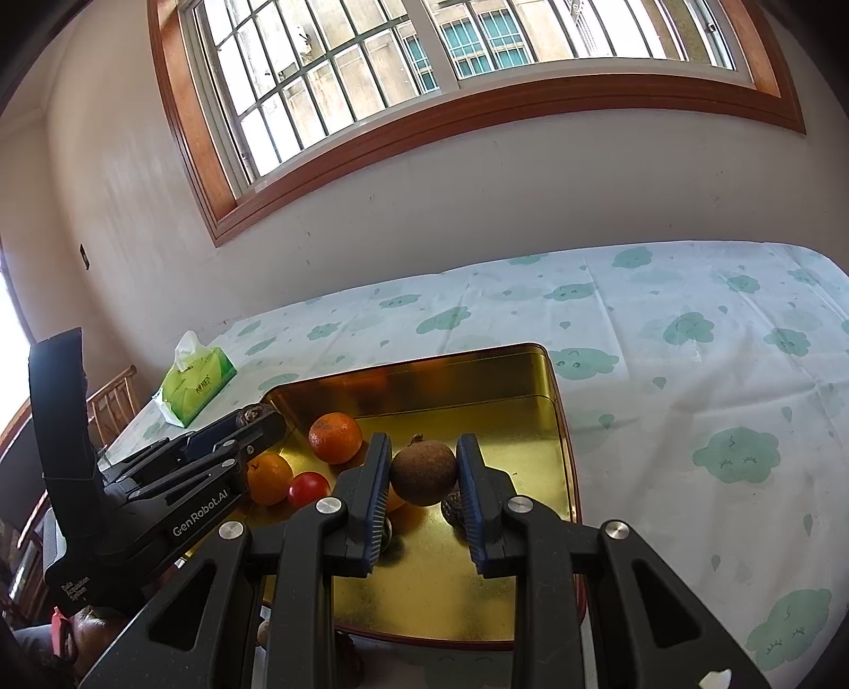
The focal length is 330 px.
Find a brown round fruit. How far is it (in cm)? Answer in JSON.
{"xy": [424, 471], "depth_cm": 10.3}
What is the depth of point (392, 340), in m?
0.387
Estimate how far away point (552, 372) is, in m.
0.179
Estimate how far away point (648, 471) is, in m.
0.149
